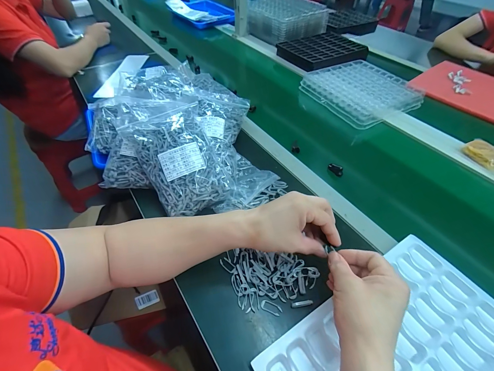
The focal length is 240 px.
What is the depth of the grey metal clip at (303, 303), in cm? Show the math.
Opposite edges: (291, 306), (313, 302)
True size ≈ 3.3 cm
Size in the image = √((313 - 291)² + (306 - 302)²) = 22 px
Depth = focal length × true size / size in the image = 240 × 3.3 / 22 = 36.0 cm
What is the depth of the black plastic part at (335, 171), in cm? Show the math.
Opposite edges: (327, 167), (343, 173)
True size ≈ 3.7 cm
Size in the image = √((343 - 327)² + (173 - 167)²) = 17 px
Depth = focal length × true size / size in the image = 240 × 3.7 / 17 = 52.2 cm
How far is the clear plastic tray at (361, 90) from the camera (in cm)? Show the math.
Opposite edges: (299, 86), (423, 98)
True size ≈ 37.8 cm
Size in the image = √((423 - 299)² + (98 - 86)²) = 125 px
Depth = focal length × true size / size in the image = 240 × 37.8 / 125 = 72.6 cm
